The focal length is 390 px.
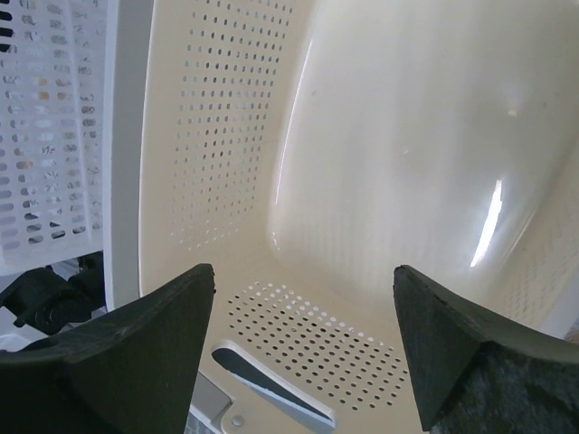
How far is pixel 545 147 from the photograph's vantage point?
287 mm

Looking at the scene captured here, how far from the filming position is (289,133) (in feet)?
1.331

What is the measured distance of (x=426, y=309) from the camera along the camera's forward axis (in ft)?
0.348

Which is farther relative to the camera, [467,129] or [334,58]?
[334,58]

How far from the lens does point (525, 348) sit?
0.066 metres

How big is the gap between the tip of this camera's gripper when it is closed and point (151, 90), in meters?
0.168

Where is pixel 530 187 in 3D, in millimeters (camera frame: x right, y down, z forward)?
(190, -23, 299)

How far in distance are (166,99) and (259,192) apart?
0.168m

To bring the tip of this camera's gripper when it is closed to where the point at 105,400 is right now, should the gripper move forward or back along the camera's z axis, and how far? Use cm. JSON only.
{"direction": "back", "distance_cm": 7.8}

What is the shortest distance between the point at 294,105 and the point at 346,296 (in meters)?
0.206

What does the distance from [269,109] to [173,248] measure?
15.9 centimetres

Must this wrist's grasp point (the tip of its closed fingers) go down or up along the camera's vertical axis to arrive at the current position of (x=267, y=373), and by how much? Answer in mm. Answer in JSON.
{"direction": "down", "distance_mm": 106}

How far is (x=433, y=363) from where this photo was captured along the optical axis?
101mm

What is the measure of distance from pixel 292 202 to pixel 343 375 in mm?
185

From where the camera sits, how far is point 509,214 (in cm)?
31.2

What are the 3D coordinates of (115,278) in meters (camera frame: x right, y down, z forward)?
(-0.121, 0.043, 0.275)

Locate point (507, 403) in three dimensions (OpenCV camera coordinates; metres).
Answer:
(0.037, 0.031, 0.063)

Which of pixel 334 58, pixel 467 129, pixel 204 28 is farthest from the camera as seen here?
pixel 334 58

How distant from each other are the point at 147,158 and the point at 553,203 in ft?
0.991

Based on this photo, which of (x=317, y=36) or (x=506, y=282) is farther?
(x=317, y=36)

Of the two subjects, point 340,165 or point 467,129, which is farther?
point 340,165

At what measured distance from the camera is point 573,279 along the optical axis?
16.2 centimetres

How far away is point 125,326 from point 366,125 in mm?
313

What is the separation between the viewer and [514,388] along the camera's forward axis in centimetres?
6.1

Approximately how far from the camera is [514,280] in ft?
1.056

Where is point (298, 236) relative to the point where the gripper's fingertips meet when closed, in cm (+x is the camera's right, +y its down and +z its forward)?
(0.5, 0.1, 28.5)

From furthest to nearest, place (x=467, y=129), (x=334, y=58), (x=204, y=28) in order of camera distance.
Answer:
(x=334, y=58) > (x=467, y=129) > (x=204, y=28)
